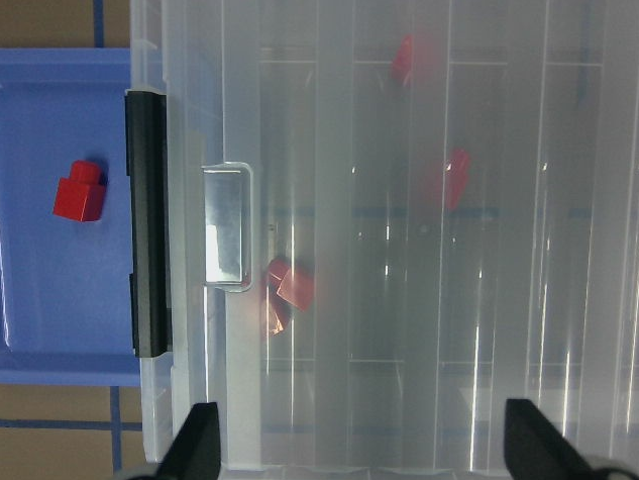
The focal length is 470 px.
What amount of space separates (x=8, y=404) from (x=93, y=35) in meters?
0.399

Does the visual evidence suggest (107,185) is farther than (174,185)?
Yes

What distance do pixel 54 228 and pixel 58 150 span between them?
0.080 metres

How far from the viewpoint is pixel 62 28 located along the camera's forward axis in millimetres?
462

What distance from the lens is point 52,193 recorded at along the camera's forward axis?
479 mm

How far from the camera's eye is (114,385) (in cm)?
47.8

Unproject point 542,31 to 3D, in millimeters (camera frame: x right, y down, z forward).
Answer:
(114, -106, 238)

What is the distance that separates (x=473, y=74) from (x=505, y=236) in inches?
3.39

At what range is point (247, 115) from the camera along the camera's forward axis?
0.826 feet

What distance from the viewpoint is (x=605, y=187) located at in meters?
0.243

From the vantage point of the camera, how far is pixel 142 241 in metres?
0.305

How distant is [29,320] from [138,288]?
0.883 ft

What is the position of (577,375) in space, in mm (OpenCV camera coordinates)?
(141, 74, 254)

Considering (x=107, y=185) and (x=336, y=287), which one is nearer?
(x=336, y=287)

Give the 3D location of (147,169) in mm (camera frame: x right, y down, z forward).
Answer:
(-111, -46, 303)

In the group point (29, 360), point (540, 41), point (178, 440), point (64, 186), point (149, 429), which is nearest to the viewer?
point (178, 440)

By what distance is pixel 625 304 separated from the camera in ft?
0.817

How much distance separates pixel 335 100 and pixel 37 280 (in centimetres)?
40.5

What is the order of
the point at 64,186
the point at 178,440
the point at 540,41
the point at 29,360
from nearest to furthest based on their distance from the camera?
1. the point at 178,440
2. the point at 540,41
3. the point at 64,186
4. the point at 29,360

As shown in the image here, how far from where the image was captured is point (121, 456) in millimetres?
510

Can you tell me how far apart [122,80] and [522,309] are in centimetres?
41.1

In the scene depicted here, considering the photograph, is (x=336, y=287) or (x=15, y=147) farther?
(x=15, y=147)

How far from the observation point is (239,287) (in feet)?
0.861
